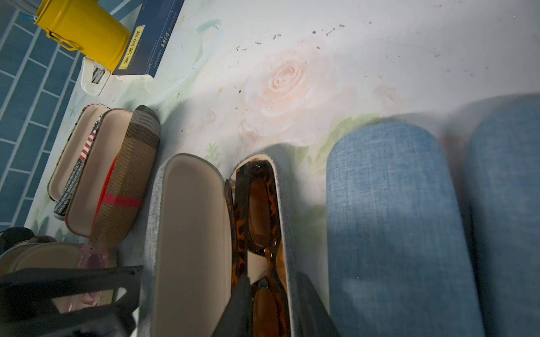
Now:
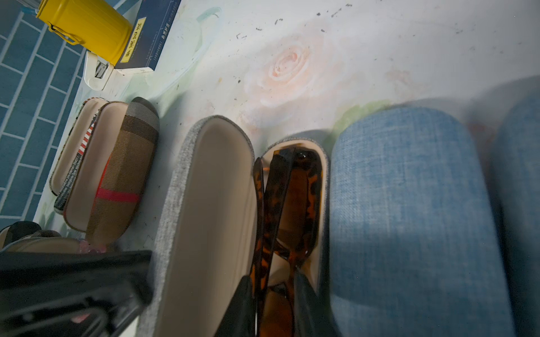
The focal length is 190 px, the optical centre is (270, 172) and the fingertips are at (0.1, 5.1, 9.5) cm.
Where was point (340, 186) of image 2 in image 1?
[335, 191]
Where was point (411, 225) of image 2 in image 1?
[395, 224]
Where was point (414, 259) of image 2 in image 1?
[398, 252]
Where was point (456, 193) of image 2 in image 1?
[430, 196]
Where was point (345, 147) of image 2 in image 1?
[338, 157]
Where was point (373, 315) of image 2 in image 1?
[367, 301]
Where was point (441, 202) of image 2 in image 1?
[419, 204]
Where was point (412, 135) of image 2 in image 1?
[394, 147]
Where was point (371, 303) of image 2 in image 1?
[364, 292]
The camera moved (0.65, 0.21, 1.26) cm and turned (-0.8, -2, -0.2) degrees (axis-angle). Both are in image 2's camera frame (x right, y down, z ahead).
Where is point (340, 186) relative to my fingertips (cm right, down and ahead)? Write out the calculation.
Match in image 1: (335, 191)
Lens distortion: small
Corrected for the turn = (335, 191) rotated by (0.8, 2, 0.2) degrees = (342, 189)
Shift in y = 189 - 186 = 3 px, too small to triangulate
Depth by eye ~ 9.8 cm
Right of the camera = (x - centre x) * depth / focal length = (340 - 270) * 9.8 / 190 = 3.6 cm
Down from the camera = (y - centre y) * depth / focal length = (186 - 172) * 9.8 / 190 = 0.7 cm
Offset = (right, down, depth) - fingertips = (3.6, 0.7, 9.8) - (0.1, 5.1, 9.5) = (3.5, -4.4, 0.3) cm
Would the fingertips close on that exact spot? no
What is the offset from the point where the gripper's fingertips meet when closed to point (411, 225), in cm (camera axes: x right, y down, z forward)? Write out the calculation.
Match in image 1: (395, 224)
Lens distortion: small
Corrected for the turn = (395, 224) rotated by (0.8, 2, 0.2) degrees = (404, 223)
Shift in x = 404 - 411 = -7 px, too small to triangulate
Depth by eye ~ 7.9 cm
Right of the camera = (x - centre x) * depth / focal length = (411 - 270) * 7.9 / 190 = 5.9 cm
Down from the camera = (y - centre y) * depth / focal length = (225 - 172) * 7.9 / 190 = 2.2 cm
Offset = (right, down, depth) - fingertips = (5.9, 2.2, 7.9) - (0.1, 5.1, 9.5) = (5.8, -2.9, -1.6) cm
Would the fingertips close on that exact spot? no
